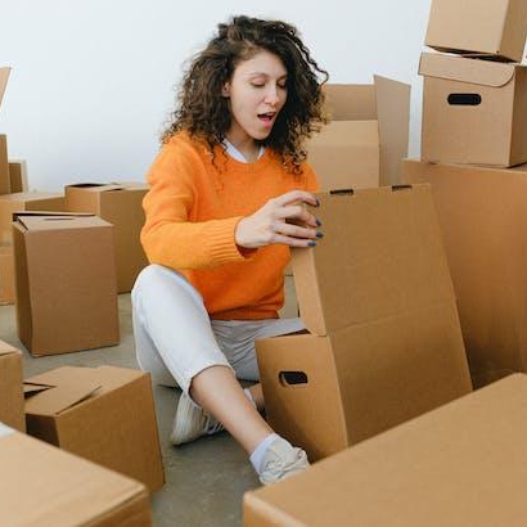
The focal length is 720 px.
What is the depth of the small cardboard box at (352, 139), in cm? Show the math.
Edges: (376, 74), (375, 187)
True size ≈ 31.7 cm
Size in the image = √((376 − 375)² + (187 − 74)²) = 113 px
Depth = focal length × true size ÷ size in the image = 720 × 31.7 ÷ 113 = 202.0 cm
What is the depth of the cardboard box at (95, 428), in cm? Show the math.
Edges: (27, 380), (160, 442)
True size ≈ 21.1 cm
Size in the image = √((160 − 27)² + (442 − 380)²) = 147 px
Depth = focal length × true size ÷ size in the image = 720 × 21.1 ÷ 147 = 103.3 cm
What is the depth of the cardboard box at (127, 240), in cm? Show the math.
Edges: (119, 183), (119, 293)
True size ≈ 33.3 cm
Size in the image = 293 − 183 = 110 px
Depth = focal length × true size ÷ size in the image = 720 × 33.3 ÷ 110 = 218.0 cm
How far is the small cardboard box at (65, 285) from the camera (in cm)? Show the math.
Edges: (65, 213), (65, 354)
True size ≈ 32.7 cm
Size in the image = 354 − 213 = 141 px
Depth = focal length × true size ÷ size in the image = 720 × 32.7 ÷ 141 = 167.0 cm
